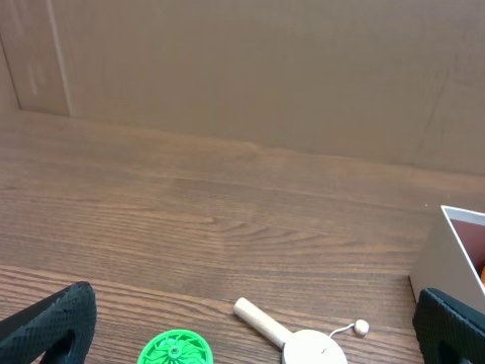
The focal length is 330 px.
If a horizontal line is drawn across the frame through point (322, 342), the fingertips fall above it.
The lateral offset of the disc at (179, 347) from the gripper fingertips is 5.5 centimeters left.
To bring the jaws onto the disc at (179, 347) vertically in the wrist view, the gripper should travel 13.5 centimeters down.
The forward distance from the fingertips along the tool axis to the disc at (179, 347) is 8.7 centimeters.
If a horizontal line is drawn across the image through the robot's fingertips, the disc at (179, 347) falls below it.
